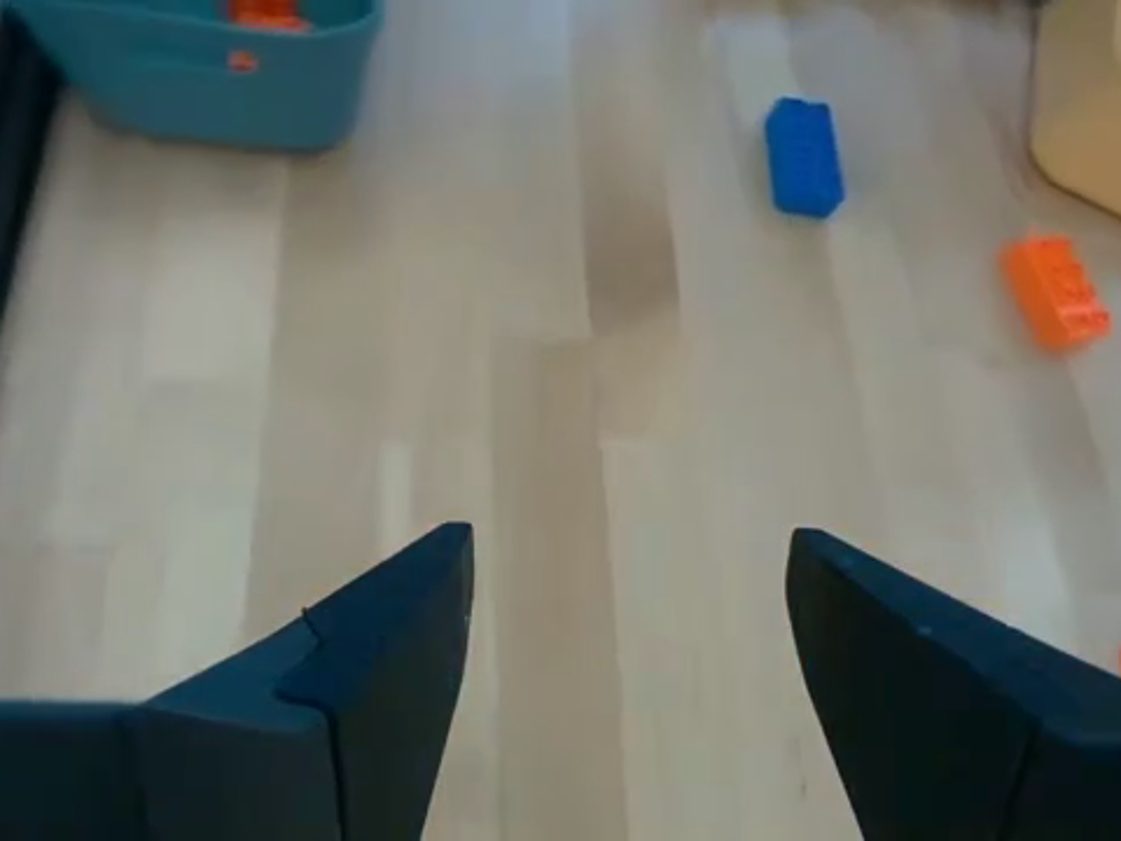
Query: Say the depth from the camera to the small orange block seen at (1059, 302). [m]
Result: 0.414 m
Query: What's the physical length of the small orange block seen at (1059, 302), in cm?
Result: 6.7 cm
